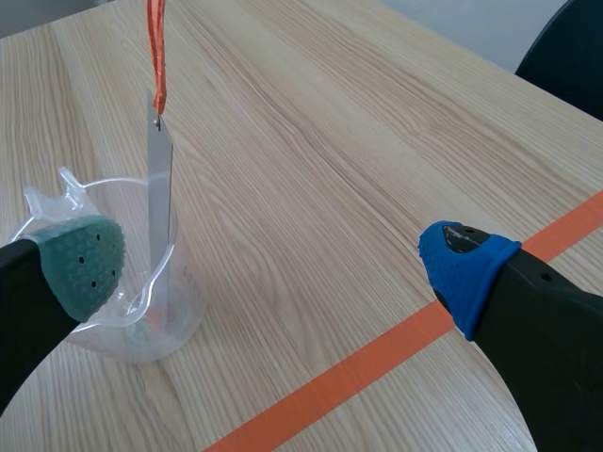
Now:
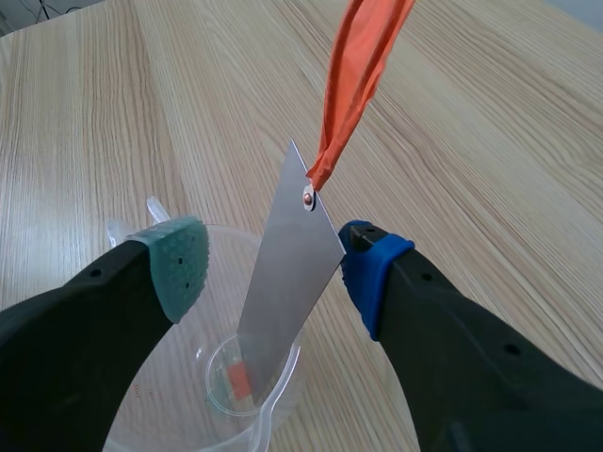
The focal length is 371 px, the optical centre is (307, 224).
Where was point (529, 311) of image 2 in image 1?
[383, 236]
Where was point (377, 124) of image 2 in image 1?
[269, 114]
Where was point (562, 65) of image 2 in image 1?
[414, 60]
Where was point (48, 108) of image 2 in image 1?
out of view
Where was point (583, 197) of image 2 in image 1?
[426, 153]
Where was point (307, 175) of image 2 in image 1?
[153, 106]
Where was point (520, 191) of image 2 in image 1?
[380, 153]
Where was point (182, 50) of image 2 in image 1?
[100, 68]
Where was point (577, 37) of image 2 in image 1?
[426, 40]
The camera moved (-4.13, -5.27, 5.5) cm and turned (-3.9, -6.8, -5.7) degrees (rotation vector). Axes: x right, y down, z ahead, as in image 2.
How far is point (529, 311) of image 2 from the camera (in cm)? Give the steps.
Match in image 1: (383, 236)
Lens distortion: small
Corrected for the turn = (383, 236) rotated by (3.9, 6.8, 5.7) degrees = (430, 221)
Shift in x = 430 - 529 = -99 px
Pixels from centre = 430 - 307 = 123 px
Depth = (focal length × move right - pixels from centre × move ahead) / shift = (371 × (-4.13) - 123 × 5.5) / (-99) = (-1532.23 - 676.5) / (-99) = -2208.73 / (-99) = 22.3 cm
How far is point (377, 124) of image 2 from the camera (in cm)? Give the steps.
Match in image 1: (269, 114)
Lens distortion: small
Corrected for the turn = (269, 114) rotated by (3.9, 6.8, 5.7) degrees = (325, 85)
Shift in x = 325 - 377 = -52 px
Pixels from centre = 325 - 307 = 18 px
Depth = (focal length × move right - pixels from centre × move ahead) / shift = (371 × (-4.13) - 18 × 5.5) / (-52) = (-1532.23 - 99) / (-52) = -1631.23 / (-52) = 31.4 cm
